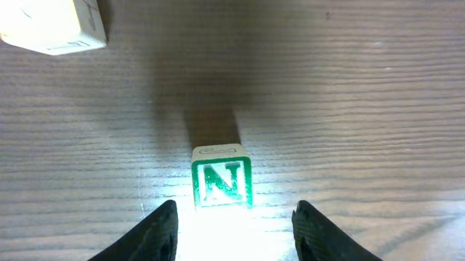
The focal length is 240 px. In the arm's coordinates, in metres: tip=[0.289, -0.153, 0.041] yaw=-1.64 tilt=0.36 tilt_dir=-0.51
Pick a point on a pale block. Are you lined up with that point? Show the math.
Pale block: pixel (55, 29)
Going straight down, the gripper lands at: (226, 194)
Error right in the image ≈ -0.070 m
Error up in the image ≈ 0.074 m
Image right, in the arm's axes = (cos(yaw), sin(yaw)) = (cos(-1.64), sin(-1.64)) = (-0.069, -0.998)
Image up, in the arm's axes = (-sin(yaw), cos(yaw)) = (0.998, -0.069)
Move = error right · image right + error up · image up = -0.070 · (-0.069, -0.998) + 0.074 · (0.998, -0.069) = (0.079, 0.065) m
New position = tip + move = (0.289, -0.153) + (0.079, 0.065) = (0.368, -0.088) m
Length of the move = √(0.079² + 0.065²) = 0.102 m
Lined up (within 0.02 m)? 0.102 ≥ 0.02, so no
